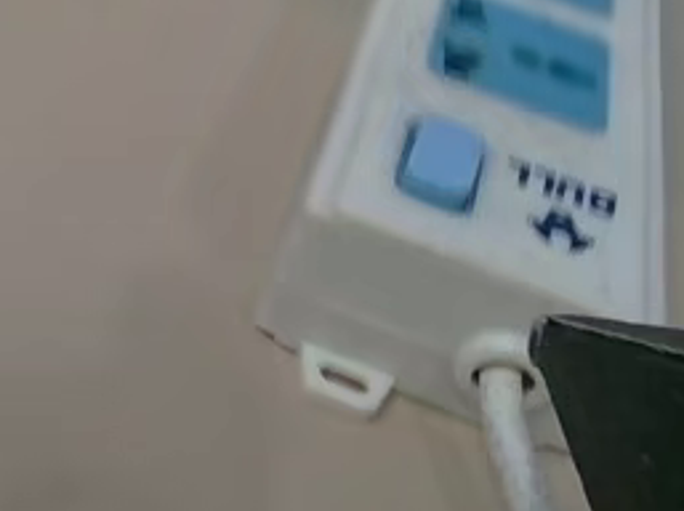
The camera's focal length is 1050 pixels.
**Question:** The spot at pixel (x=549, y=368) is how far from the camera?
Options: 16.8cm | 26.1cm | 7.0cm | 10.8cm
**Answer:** 10.8cm

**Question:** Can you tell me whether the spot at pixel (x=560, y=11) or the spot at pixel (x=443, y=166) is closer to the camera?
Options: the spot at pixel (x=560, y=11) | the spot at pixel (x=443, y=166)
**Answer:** the spot at pixel (x=443, y=166)

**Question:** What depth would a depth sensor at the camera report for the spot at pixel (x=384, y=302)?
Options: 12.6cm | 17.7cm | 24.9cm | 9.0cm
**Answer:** 17.7cm

